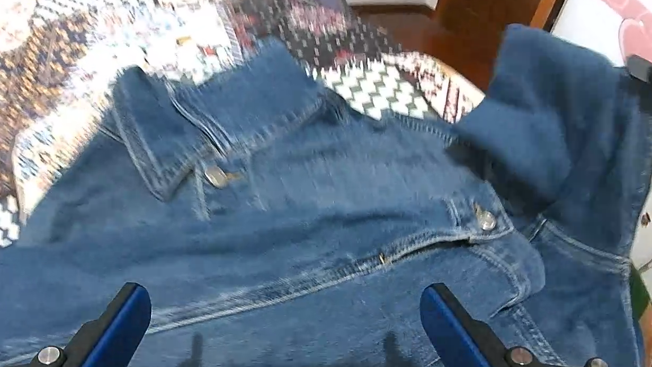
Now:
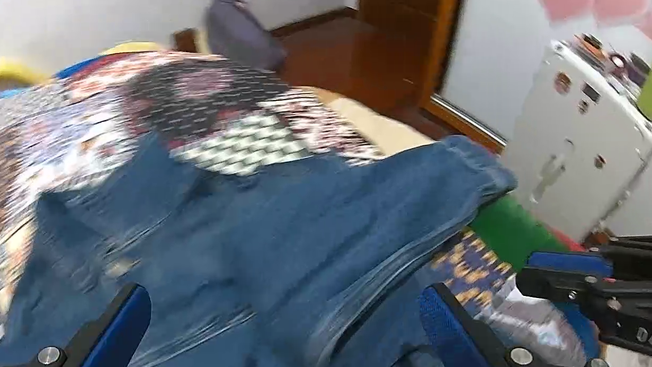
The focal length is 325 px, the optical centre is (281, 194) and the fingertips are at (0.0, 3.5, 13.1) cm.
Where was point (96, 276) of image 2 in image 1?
[182, 179]
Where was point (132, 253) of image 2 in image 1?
[236, 164]
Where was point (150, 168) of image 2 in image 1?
[274, 73]
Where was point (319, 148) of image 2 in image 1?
[444, 114]
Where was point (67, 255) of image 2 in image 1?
[146, 148]
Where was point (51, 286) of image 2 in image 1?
[109, 185]
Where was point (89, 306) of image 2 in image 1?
[164, 218]
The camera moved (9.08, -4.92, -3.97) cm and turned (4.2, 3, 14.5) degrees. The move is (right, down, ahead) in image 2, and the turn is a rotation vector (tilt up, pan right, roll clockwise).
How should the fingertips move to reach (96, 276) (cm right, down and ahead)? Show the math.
Same point in image 1: (182, 179)
Lens distortion: too large to triangulate
Depth by eye ~ 26.3 cm
Right of the camera ~ -17.4 cm
Down from the camera ~ 7.6 cm
Offset = (right, down, depth) - fingertips = (-17.4, 7.6, 26.3) - (0.0, 3.5, 13.1) = (-17.4, 4.1, 13.2) cm
Between the fingers? no
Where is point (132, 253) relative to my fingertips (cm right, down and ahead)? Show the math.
Same point in image 1: (236, 164)
Lens distortion: too large to triangulate
Depth by eye ~ 28.2 cm
Right of the camera ~ -14.1 cm
Down from the camera ~ 5.6 cm
Offset = (right, down, depth) - fingertips = (-14.1, 5.6, 28.2) - (0.0, 3.5, 13.1) = (-14.1, 2.1, 15.1) cm
Between the fingers? no
